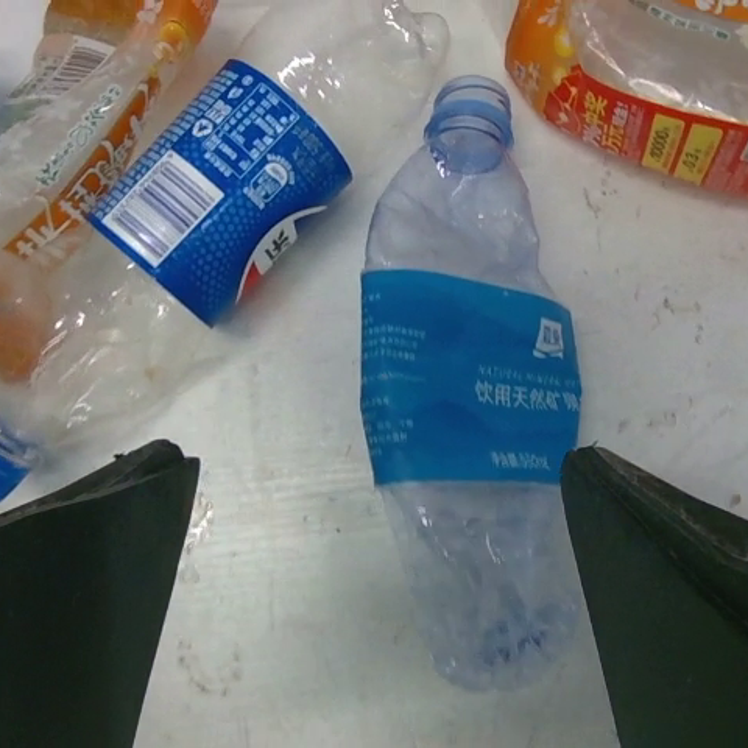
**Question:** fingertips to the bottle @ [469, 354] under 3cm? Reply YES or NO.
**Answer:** NO.

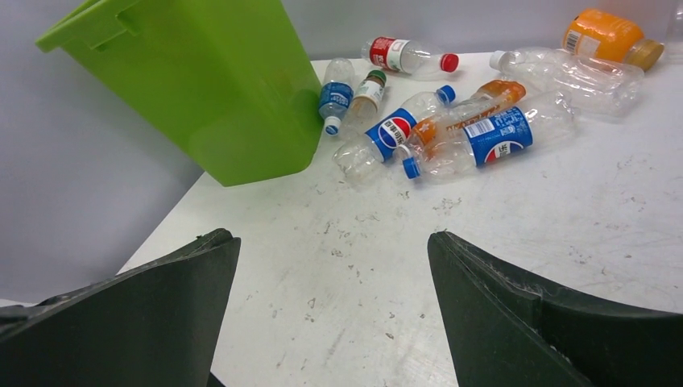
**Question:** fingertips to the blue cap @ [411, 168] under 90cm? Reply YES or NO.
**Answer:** YES.

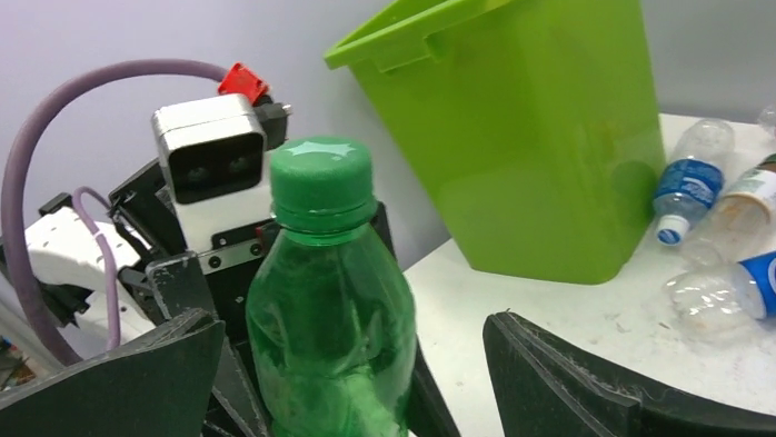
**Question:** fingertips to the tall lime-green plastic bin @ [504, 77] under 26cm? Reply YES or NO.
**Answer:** NO.

